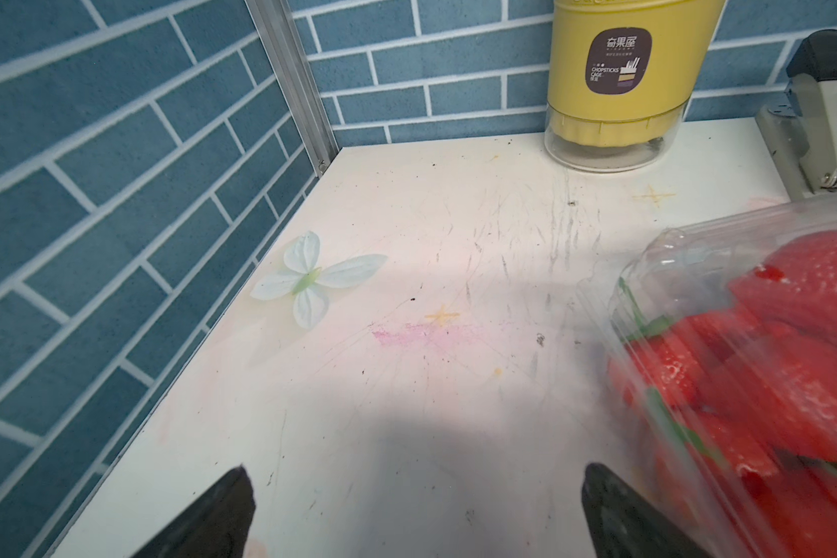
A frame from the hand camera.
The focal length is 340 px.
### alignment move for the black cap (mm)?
Right by 284 mm; up by 110 mm.

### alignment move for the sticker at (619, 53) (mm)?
Right by 138 mm; up by 113 mm.

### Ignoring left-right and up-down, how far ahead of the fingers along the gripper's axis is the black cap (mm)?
218 mm.

